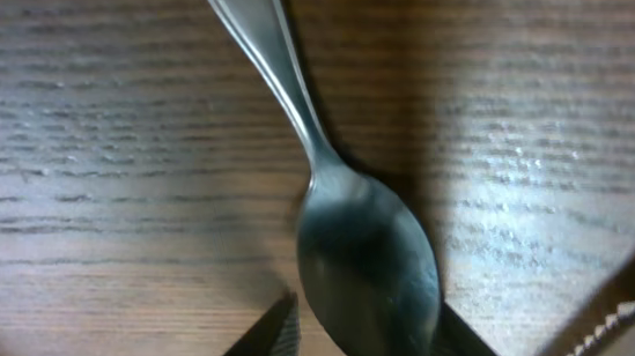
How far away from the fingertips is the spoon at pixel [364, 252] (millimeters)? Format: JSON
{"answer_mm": 29}
